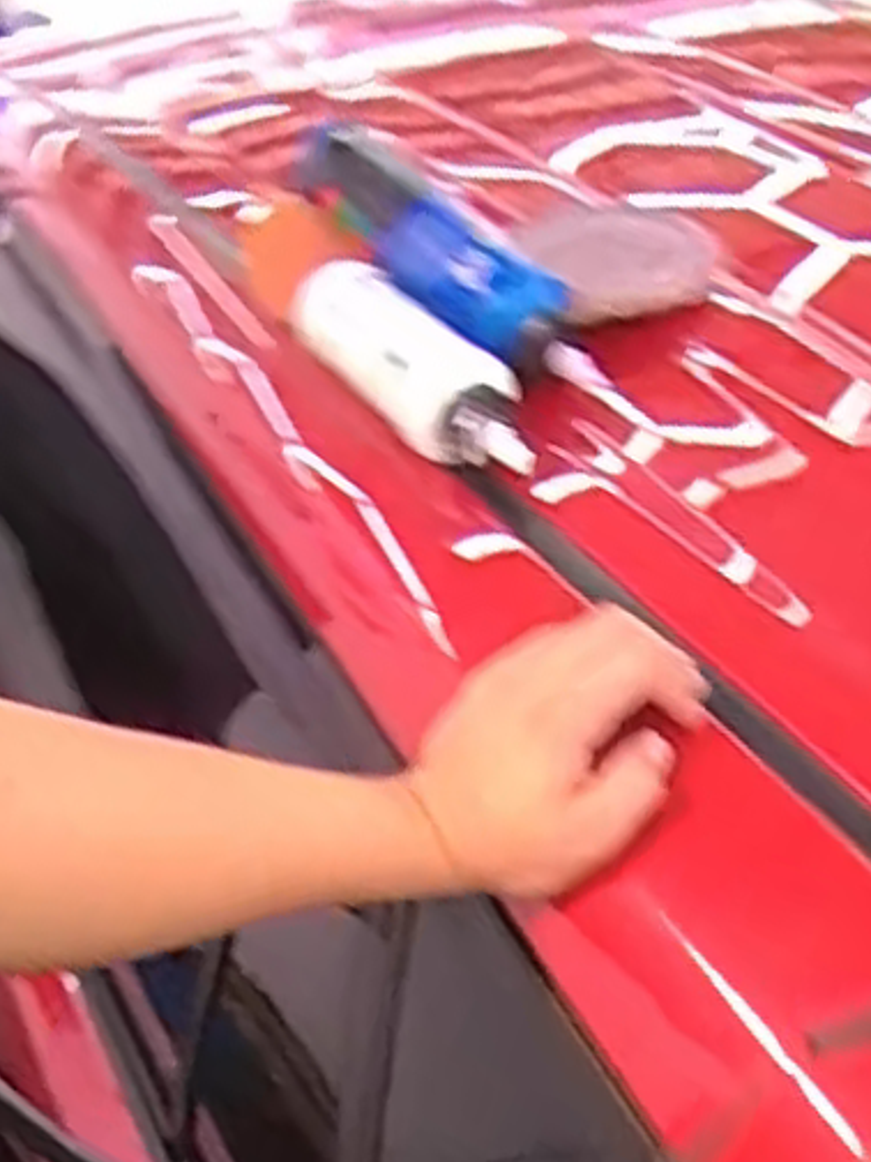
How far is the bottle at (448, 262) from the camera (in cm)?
83.6
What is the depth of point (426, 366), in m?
0.763
